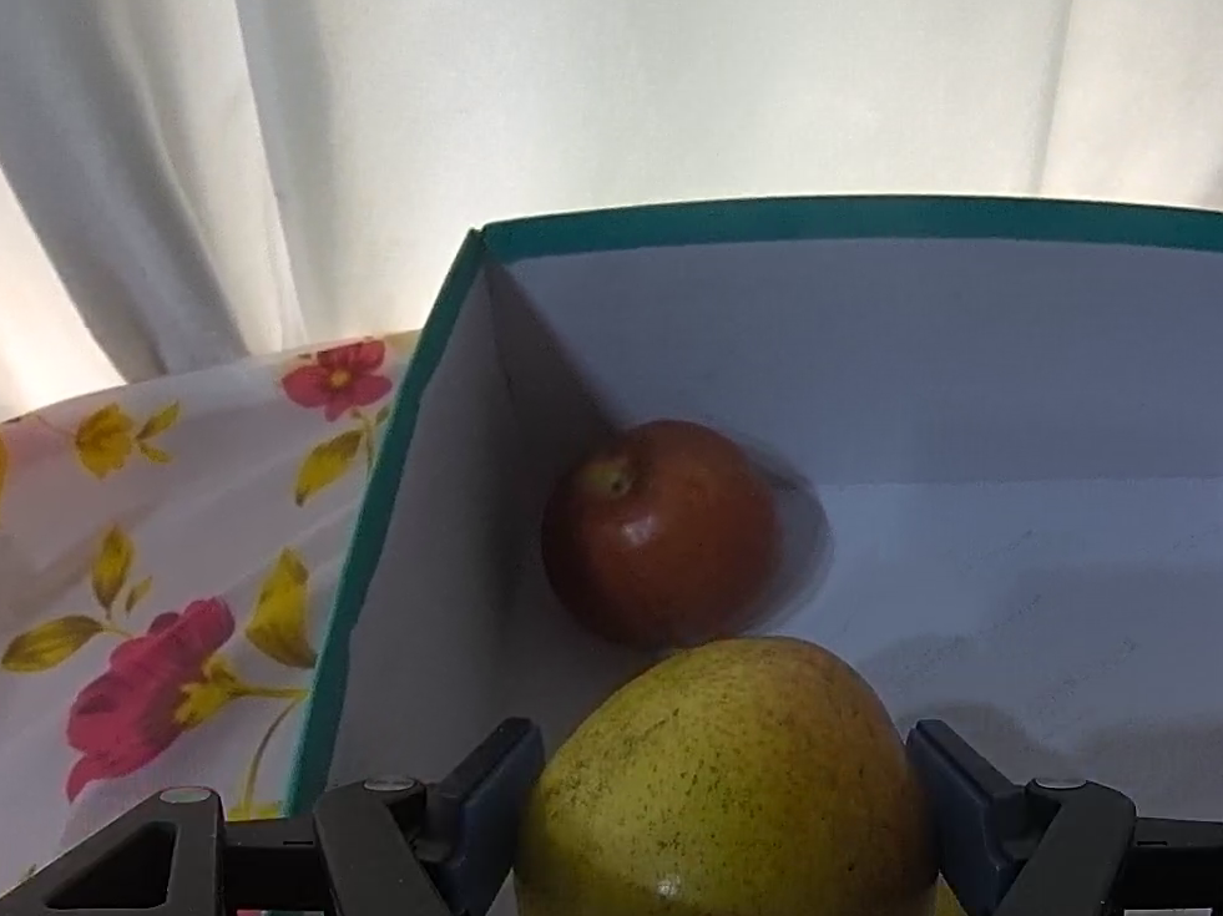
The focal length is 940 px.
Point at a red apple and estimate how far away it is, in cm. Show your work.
Location: (665, 525)
Opposite edges: (544, 556), (774, 514)
Size in pixels = sqrt((774 - 544)**2 + (556 - 514)**2) = 234 px
Actual size ~ 6.6 cm
Distance = focal length * actual size / size in pixels = 940 * 6.6 / 234 = 26.5 cm
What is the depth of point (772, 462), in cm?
30.6
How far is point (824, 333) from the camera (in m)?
0.266
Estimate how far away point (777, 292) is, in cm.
25.5
